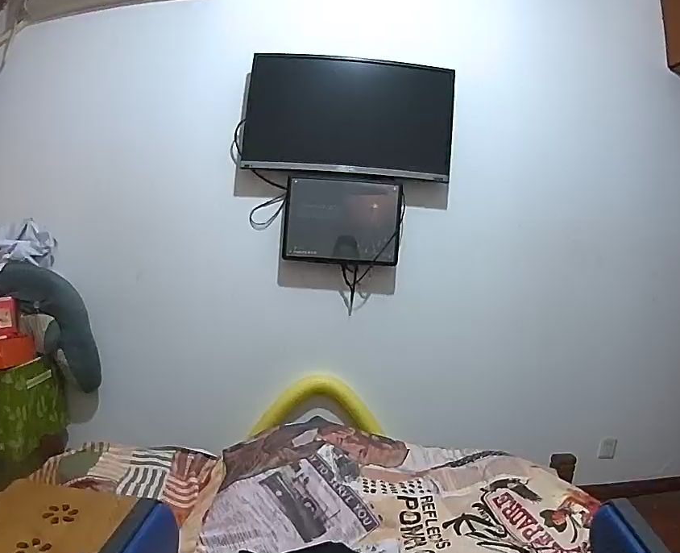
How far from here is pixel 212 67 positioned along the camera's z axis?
172.5cm

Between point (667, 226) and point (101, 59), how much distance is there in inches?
97.25

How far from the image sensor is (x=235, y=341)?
1757 millimetres

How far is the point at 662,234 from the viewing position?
1.84 meters

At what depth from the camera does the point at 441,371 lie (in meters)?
1.80

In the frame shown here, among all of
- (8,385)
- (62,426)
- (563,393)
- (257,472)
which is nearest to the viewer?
(257,472)

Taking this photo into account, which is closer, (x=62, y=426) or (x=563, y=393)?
(x=62, y=426)

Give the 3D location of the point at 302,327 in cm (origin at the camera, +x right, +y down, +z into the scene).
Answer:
(-13.5, 18.2, 177.1)

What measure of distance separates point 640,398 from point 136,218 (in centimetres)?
222.2

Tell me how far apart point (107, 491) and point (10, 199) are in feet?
4.52

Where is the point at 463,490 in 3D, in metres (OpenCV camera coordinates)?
(0.236, 0.407, 0.864)

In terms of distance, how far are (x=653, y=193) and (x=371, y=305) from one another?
4.387ft

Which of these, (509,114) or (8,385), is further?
(509,114)

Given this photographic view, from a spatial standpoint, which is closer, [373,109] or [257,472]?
[257,472]

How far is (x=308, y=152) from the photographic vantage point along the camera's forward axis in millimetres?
1684

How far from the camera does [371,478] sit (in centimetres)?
89.5

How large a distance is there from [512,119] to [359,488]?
4.959ft

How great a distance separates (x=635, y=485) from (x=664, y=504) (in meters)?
0.18

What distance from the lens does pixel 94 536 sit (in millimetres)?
714

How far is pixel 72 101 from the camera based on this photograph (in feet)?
5.57

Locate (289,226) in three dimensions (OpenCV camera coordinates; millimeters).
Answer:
(-172, -172, 1687)

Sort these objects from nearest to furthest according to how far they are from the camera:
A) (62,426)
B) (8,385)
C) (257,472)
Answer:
(257,472) → (8,385) → (62,426)

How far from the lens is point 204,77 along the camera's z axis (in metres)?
1.73
